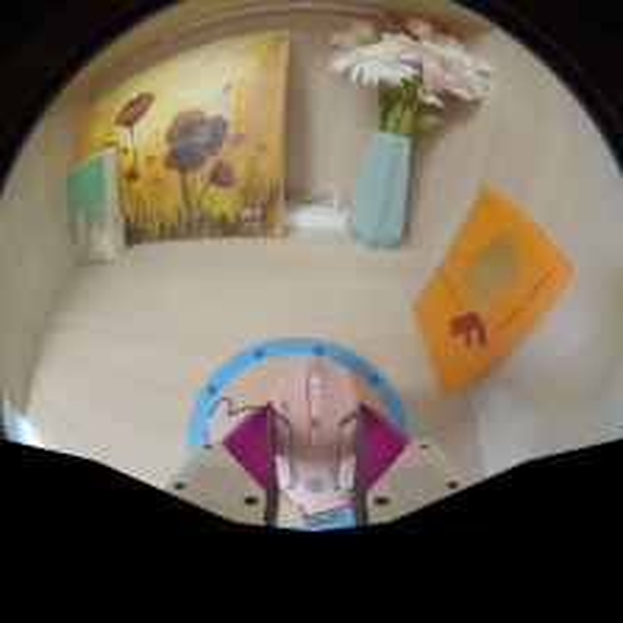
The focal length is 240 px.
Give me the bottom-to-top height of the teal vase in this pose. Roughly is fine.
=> I'd say 0.19 m.
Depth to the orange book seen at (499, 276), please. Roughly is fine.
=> Roughly 0.16 m from the viewpoint.
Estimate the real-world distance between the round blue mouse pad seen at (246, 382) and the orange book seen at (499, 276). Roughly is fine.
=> Somewhere around 0.26 m.
